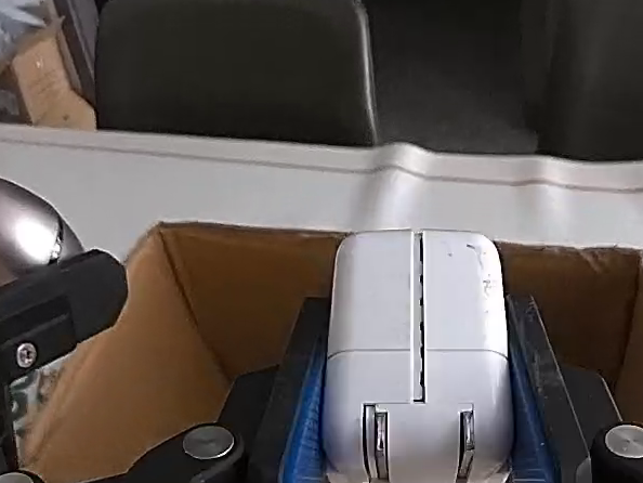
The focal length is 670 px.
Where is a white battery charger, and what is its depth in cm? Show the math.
Location: (415, 403)
Edges: (326, 373), (508, 373)
Span in the image = 508 - 326 = 182 px
Physical span: about 2.7 cm
Depth = focal length * physical span / span in the image = 670 * 2.7 / 182 = 9.9 cm
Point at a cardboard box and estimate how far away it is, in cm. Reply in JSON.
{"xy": [29, 86], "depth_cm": 163.6}
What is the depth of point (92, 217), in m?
0.57
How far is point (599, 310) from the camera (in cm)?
28.1
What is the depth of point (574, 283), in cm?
27.5
